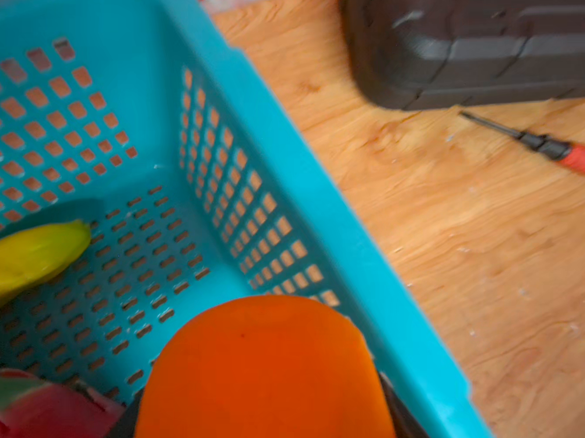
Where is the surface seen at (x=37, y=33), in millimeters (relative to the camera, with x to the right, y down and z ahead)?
(-101, -69, 107)

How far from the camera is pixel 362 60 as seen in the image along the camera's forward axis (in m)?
0.23

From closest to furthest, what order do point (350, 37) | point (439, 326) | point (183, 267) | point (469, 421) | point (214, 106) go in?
point (469, 421) → point (214, 106) → point (183, 267) → point (439, 326) → point (350, 37)

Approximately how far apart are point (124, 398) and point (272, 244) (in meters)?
0.08

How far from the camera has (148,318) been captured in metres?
0.17

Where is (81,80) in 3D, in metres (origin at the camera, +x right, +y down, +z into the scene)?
(-0.101, -0.062, 0.130)

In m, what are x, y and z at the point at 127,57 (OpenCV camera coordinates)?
(-0.079, -0.072, 0.133)

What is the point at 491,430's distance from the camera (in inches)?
8.06

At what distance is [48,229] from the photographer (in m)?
0.15

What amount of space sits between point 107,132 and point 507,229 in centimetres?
28.6

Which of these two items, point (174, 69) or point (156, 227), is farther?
point (156, 227)

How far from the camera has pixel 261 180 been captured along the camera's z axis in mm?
116

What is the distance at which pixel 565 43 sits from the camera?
209 mm

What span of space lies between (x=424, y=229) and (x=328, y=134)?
98 millimetres

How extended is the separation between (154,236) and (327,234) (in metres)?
0.13

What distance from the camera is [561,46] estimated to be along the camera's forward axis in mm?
209

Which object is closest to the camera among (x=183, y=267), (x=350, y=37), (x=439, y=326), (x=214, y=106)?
(x=214, y=106)

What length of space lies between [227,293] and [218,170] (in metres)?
0.08

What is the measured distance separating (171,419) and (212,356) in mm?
15

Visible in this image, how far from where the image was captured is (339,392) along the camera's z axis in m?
0.07

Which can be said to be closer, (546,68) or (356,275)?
(356,275)

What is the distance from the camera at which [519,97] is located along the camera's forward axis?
0.833 ft

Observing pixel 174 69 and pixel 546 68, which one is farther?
pixel 546 68
